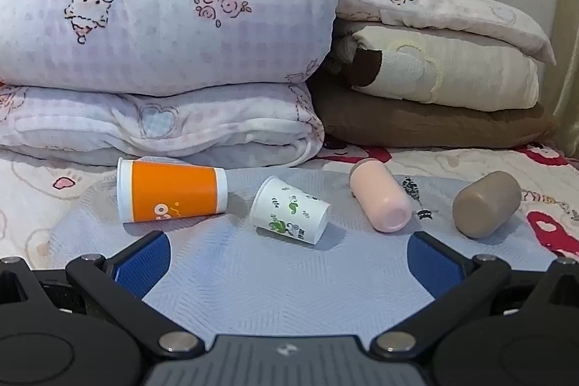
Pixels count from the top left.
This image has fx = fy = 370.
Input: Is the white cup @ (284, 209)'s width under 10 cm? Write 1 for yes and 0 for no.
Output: 1
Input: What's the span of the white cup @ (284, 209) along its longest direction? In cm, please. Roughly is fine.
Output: 9 cm
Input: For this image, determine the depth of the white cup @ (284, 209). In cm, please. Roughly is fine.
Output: 42 cm
